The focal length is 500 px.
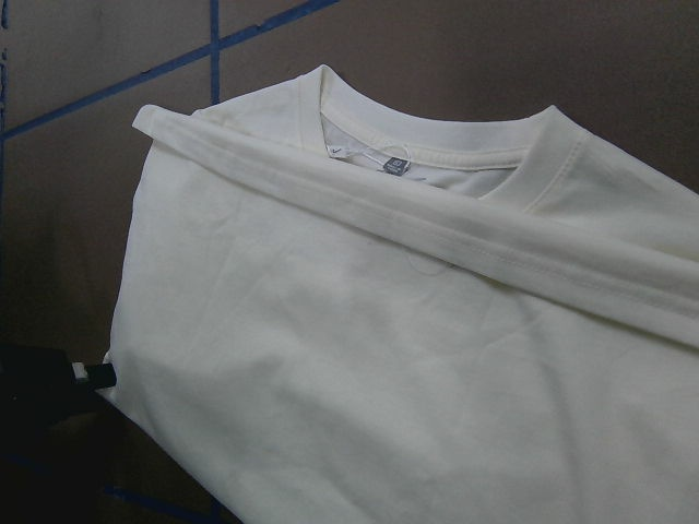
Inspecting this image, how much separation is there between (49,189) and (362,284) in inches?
16.36

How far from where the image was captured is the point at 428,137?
0.316 metres

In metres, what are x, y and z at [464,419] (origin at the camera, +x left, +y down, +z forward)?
(-0.066, 0.092, 0.291)

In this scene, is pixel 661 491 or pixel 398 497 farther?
pixel 398 497

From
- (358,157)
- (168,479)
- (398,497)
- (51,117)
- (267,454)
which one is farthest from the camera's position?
(51,117)

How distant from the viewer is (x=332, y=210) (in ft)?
1.145

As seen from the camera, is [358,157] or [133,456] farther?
[133,456]

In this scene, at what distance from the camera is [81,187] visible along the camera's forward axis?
52.0 cm

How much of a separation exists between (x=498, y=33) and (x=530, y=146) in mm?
72

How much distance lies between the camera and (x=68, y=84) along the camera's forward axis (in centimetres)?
54.5

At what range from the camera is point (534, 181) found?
0.281 m

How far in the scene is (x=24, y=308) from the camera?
57.1 centimetres

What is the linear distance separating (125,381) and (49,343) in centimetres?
15.2

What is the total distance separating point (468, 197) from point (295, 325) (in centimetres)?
15.1

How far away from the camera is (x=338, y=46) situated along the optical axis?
13.97 inches

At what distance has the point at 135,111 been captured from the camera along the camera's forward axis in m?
0.475

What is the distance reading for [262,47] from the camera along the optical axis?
1.286ft

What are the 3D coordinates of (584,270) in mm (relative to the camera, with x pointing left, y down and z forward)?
(-122, 5, 264)

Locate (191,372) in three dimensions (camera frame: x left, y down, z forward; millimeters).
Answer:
(129, 91, 410)

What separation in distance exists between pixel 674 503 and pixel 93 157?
21.36 inches

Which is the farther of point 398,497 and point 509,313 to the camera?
point 398,497

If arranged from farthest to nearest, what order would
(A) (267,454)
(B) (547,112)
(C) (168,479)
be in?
(C) (168,479), (A) (267,454), (B) (547,112)

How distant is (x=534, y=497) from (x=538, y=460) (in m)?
0.019
